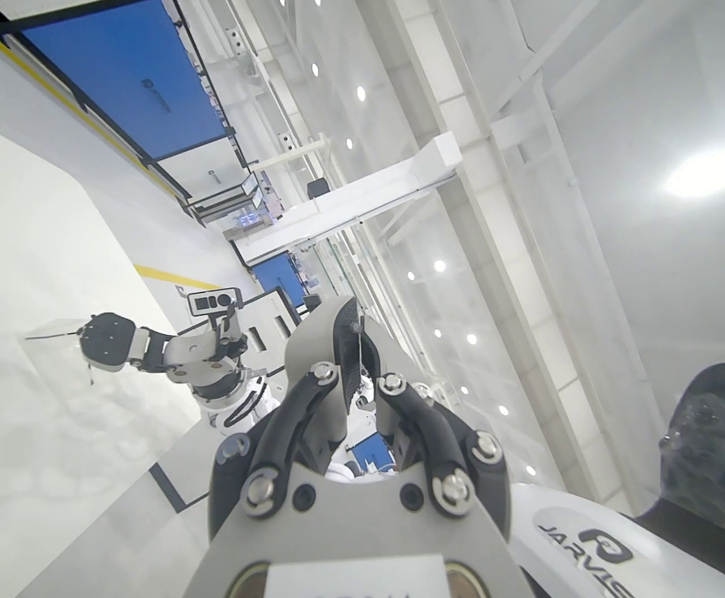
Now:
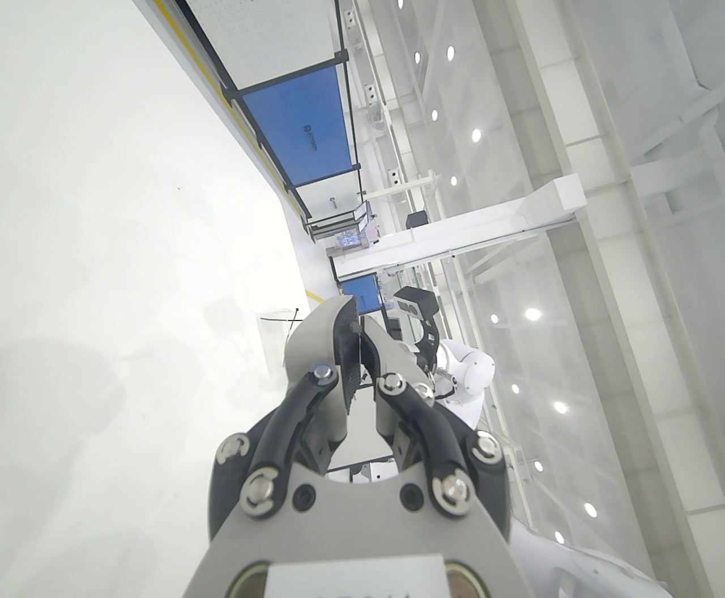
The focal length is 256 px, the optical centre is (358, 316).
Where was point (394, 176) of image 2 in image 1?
[286, 141]
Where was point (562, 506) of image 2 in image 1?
[484, 419]
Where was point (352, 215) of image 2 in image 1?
[241, 190]
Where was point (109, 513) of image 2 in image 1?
out of view
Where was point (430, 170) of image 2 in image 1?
[321, 133]
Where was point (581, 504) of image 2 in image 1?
[497, 408]
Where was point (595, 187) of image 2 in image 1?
[466, 143]
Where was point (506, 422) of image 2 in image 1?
[432, 363]
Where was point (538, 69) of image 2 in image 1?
[404, 21]
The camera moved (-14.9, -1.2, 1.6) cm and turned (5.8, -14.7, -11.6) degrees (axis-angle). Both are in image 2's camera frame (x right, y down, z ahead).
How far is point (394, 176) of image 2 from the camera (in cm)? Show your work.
In image 1: (286, 141)
Lens distortion: small
With the camera's turn undone = (286, 141) rotated by (-5.8, 14.7, 11.6) degrees = (386, 176)
Disparity in x = 386 - 394 = -8 px, too small to triangulate
Depth ≈ 471.0 cm
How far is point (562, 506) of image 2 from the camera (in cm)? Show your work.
In image 1: (484, 419)
Lens distortion: small
With the camera's turn undone = (484, 419) rotated by (-5.8, 14.7, 11.6) degrees = (556, 510)
Disparity in x = 556 - 562 = -6 px, too small to triangulate
Depth ≈ 370.7 cm
